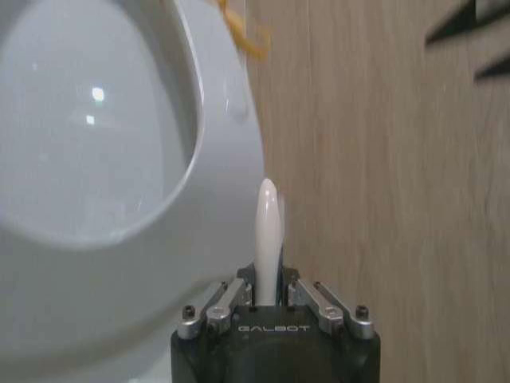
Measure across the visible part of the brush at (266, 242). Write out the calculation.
Actual size: about 2.1 cm
Edge pixels: (255, 242), (282, 242)
Apparent size = 282 - 255 = 27 px
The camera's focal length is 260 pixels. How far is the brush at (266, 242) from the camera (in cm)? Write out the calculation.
Depth = focal length * actual size / apparent size = 260 * 2.1 / 27 = 20.2 cm
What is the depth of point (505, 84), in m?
0.40
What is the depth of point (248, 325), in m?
0.12
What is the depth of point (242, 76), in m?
0.34
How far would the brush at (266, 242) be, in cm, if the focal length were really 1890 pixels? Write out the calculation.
Depth = focal length * actual size / apparent size = 1890 * 2.1 / 27 = 147.0 cm
